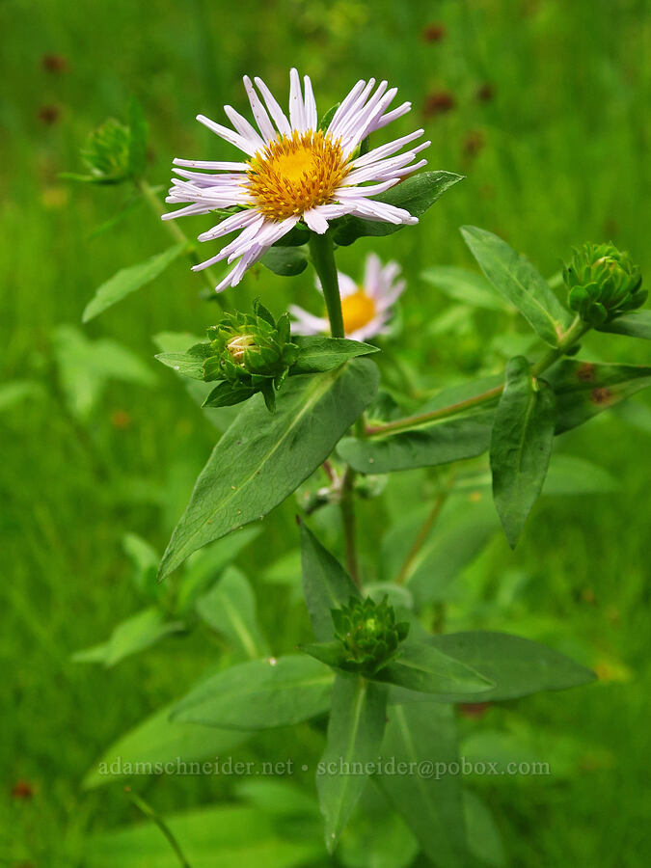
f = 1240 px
Operator: How wide do my fingers need to spread to hold the yellow disc floret seen at x=295, y=174?
Robot: It's about 16 millimeters across.
Operator: I need the length of the aster flower seen at x=295, y=170.
Robot: It's about 43 millimeters long.
Operator: What's the range from the camera to the yellow disc floret seen at x=295, y=174?
Robot: The depth is 192 millimeters.
